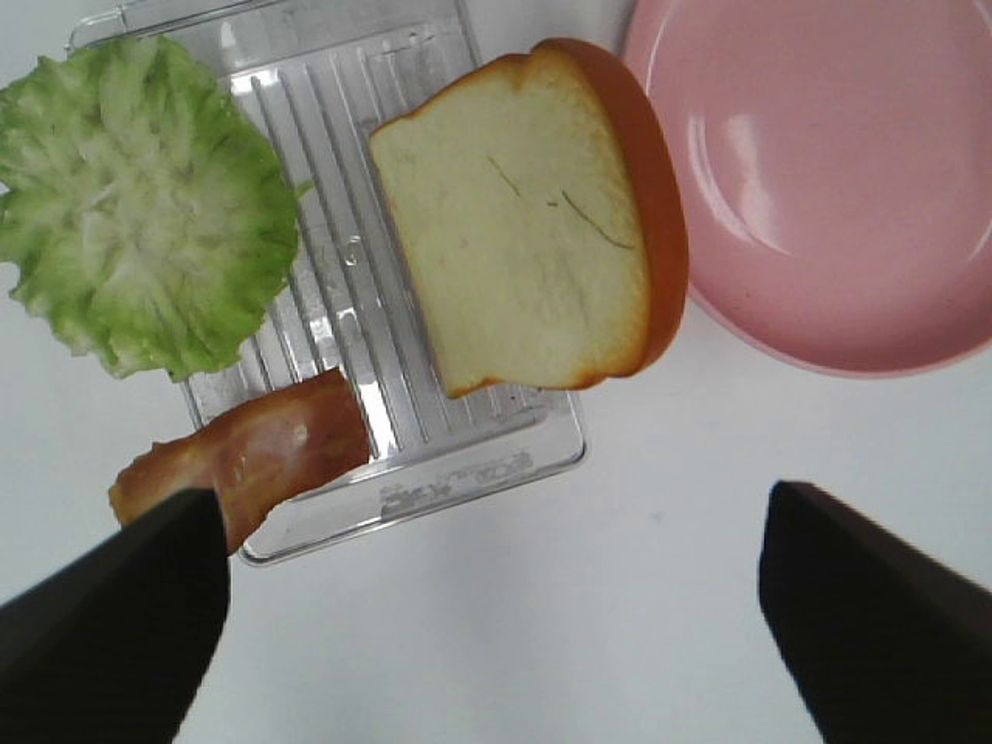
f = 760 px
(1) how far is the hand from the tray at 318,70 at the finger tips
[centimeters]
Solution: 24.6 cm
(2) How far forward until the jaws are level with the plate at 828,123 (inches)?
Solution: 9.1 in
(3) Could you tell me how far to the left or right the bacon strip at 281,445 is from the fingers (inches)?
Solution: Left: 3.2 in
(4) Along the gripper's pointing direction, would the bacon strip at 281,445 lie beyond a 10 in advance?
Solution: No
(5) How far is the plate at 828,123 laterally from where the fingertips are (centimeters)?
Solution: Right: 14.5 cm
